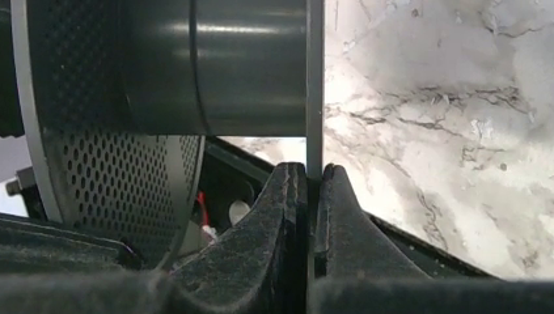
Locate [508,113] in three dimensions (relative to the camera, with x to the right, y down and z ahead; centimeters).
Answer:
(13.5, -2.5, 31.8)

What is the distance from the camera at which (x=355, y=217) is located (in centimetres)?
10.3

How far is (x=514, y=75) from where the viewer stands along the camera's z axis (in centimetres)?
31.2

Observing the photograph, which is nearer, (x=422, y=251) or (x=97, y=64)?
(x=97, y=64)

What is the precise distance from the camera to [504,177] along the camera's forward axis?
0.329m

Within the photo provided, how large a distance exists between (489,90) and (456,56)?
29 mm

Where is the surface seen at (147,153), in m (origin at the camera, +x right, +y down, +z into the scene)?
(-0.044, -0.002, 0.200)

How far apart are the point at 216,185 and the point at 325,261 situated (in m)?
0.445

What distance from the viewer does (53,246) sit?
0.452 feet

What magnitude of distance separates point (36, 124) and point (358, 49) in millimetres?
280

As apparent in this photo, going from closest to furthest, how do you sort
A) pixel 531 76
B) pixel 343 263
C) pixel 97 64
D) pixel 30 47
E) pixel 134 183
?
pixel 343 263 < pixel 30 47 < pixel 97 64 < pixel 134 183 < pixel 531 76

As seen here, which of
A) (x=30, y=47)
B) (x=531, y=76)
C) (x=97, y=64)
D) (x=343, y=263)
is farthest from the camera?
(x=531, y=76)

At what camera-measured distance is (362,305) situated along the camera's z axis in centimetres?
3.3

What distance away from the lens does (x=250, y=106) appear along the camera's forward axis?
0.188 m

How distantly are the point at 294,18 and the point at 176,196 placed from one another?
8.6 cm

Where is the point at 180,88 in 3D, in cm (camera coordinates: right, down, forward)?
(-3.0, -2.2, 18.5)

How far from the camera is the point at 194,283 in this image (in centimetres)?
7.7

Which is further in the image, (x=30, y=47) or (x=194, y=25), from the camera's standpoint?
(x=194, y=25)

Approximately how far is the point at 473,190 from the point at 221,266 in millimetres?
293

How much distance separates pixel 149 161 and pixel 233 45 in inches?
2.09

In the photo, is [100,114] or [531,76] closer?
[100,114]

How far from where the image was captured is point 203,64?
7.11 inches

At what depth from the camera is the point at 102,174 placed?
0.172 metres
